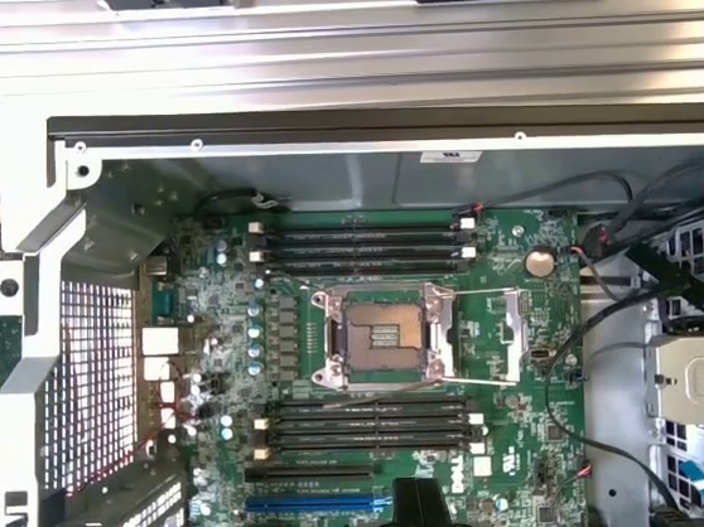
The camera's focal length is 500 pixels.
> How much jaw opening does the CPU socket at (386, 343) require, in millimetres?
I'd put it at 87 mm.
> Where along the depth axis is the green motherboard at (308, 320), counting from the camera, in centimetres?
It's about 35.7 cm away.
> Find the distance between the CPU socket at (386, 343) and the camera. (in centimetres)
Estimated at 35.6 cm.
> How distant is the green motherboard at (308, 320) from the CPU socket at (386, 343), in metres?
Just about 0.058 m.
